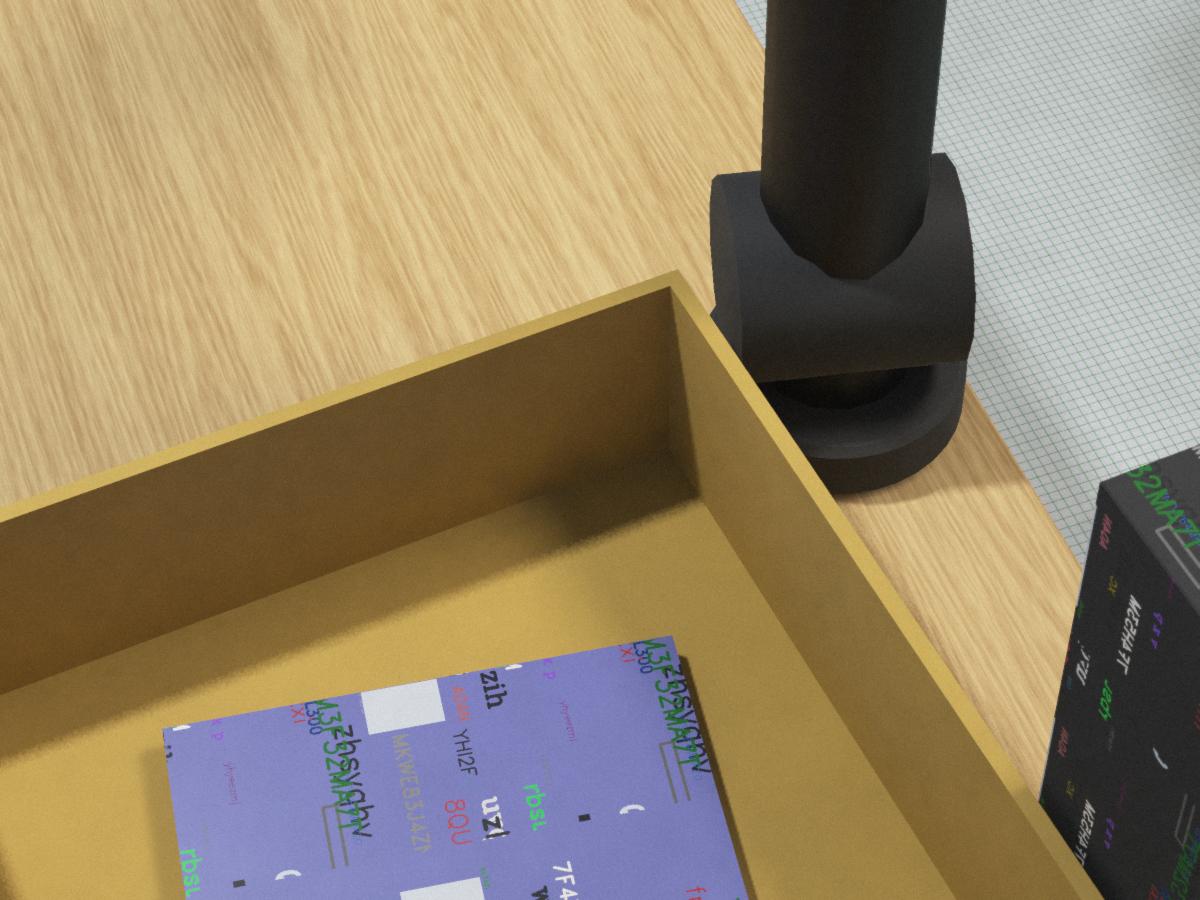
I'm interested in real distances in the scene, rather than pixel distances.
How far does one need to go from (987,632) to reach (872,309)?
0.533ft

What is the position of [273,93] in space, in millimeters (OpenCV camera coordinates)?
(-182, -199, 1568)

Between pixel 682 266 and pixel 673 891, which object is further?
pixel 682 266

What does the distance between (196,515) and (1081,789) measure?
42.4cm

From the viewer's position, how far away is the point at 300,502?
1.300 m

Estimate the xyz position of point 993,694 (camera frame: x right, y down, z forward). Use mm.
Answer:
(182, 113, 1300)

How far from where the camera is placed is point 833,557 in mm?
1224

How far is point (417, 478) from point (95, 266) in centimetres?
26.5

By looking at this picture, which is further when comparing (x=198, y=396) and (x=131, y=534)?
(x=198, y=396)

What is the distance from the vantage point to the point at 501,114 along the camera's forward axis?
1555 millimetres

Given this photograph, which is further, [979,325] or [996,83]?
[996,83]

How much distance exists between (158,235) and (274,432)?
279 millimetres

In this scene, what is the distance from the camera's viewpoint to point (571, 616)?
132.9 cm

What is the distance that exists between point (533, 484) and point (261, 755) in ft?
0.655

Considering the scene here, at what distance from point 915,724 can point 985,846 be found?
6.2 cm

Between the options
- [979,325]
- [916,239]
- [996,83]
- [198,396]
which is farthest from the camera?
[996,83]

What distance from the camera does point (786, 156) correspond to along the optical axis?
126.0cm

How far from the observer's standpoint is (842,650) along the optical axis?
49.40 inches

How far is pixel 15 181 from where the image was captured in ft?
5.007

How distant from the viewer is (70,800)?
1266 mm

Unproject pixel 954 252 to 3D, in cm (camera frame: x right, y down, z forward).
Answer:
(16.4, -9.1, 130.0)

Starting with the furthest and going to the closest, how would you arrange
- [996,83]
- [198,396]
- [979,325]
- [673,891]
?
[996,83], [979,325], [198,396], [673,891]

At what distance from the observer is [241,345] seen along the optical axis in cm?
144.7
